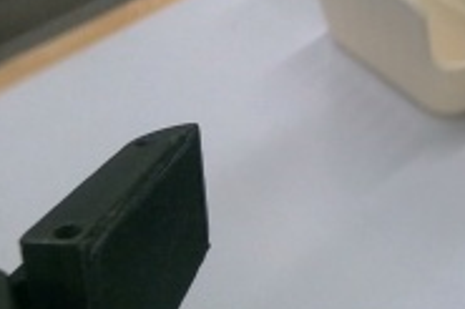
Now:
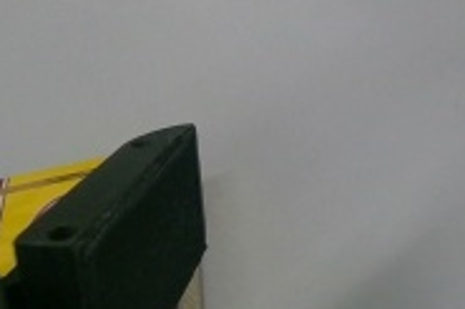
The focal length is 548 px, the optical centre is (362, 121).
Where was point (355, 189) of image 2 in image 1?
out of view
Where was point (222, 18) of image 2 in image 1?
[291, 282]
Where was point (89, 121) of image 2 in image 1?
out of view
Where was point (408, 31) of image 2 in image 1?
[444, 295]
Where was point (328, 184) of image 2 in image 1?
out of view
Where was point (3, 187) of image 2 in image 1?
out of view
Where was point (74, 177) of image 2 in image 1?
out of view
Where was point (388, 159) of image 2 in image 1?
out of view
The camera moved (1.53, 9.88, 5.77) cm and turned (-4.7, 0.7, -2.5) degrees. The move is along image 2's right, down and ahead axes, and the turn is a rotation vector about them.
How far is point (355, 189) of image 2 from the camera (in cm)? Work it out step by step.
In image 1: out of view, so can't triangulate
Depth by eye ≈ 17.2 cm
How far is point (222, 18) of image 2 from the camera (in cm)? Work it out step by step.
In image 1: (291, 282)
Lens distortion: small
With the camera's turn undone = (291, 282) rotated by (4.7, -0.7, 2.5) degrees = (280, 231)
Shift in y = 231 − 18 = 213 px
Pixels from centre = 231 − 121 = 110 px
Depth = (focal length × move down − pixels from centre × move ahead) / shift = (548 × 9.88 − 110 × 5.77) / 213 = (5414.24 − 634.7) / 213 = 4779.54 / 213 = 22.4 cm
